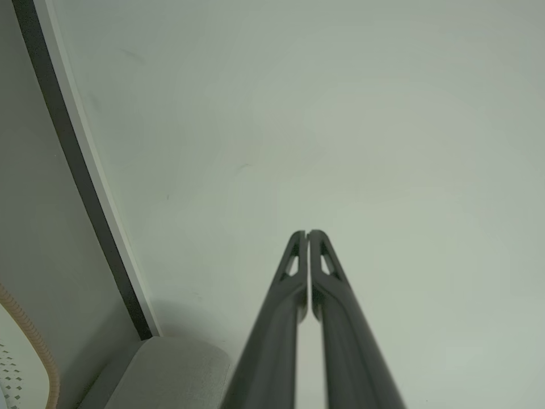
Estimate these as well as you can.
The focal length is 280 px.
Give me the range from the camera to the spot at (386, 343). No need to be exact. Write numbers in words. Seventy-nine centimetres.
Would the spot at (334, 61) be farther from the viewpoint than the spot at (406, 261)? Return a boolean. False
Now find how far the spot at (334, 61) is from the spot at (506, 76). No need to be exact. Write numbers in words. Thirty-two centimetres.
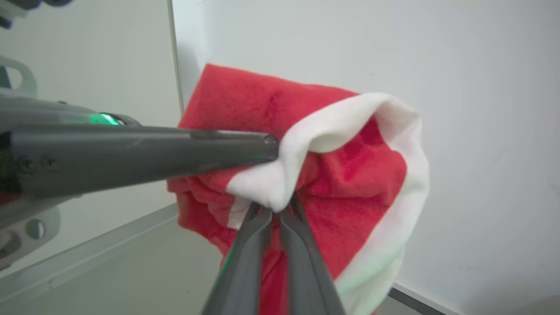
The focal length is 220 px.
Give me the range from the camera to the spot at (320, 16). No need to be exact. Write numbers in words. Fifty-three centimetres.
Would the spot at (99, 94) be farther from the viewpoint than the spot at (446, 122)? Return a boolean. True
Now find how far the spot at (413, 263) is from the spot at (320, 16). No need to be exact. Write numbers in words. Seventy centimetres.
